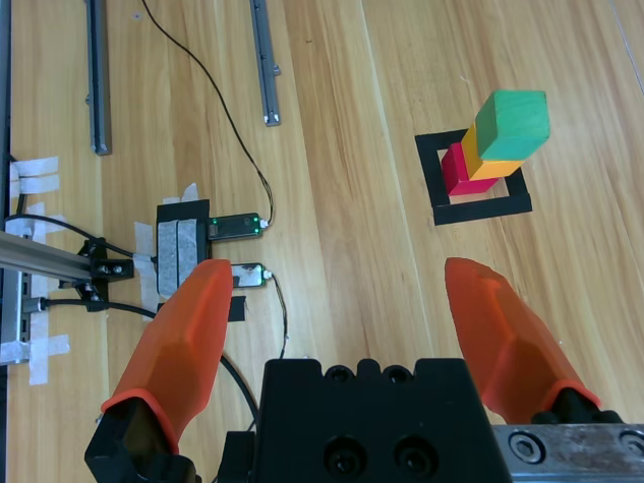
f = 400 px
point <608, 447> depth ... 7.5 centimeters
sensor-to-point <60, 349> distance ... 39.1 centimeters
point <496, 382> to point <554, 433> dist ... 3.4 centimeters
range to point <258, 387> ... 37.7 centimeters
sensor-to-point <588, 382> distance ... 36.9 centimeters
